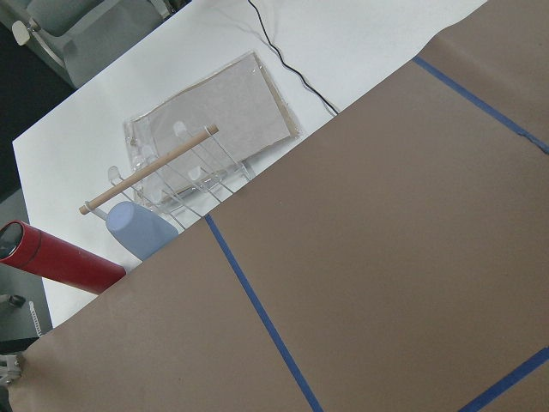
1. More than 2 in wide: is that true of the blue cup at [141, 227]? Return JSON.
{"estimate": true}
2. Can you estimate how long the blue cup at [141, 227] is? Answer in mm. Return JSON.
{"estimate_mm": 96}
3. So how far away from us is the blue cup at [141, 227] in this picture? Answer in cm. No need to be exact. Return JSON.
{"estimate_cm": 61}
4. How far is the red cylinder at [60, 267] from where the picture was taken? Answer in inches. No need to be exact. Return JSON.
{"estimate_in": 24}
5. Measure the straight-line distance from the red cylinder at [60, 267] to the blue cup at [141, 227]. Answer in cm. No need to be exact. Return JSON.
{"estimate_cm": 14}
